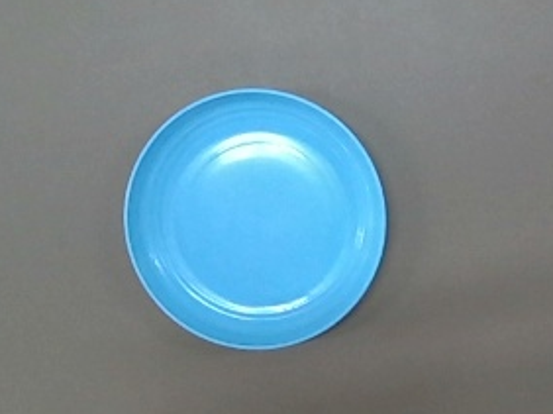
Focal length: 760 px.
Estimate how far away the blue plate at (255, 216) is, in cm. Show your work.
Physical span: about 19.8 cm
Edges: (162, 126), (348, 311)
Span in the image = sqrt((348 - 162)^2 + (311 - 126)^2) = 262 px
Depth = focal length * physical span / span in the image = 760 * 19.8 / 262 = 57.4 cm
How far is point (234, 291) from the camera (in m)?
0.595
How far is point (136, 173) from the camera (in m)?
0.570
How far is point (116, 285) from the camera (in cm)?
60.3
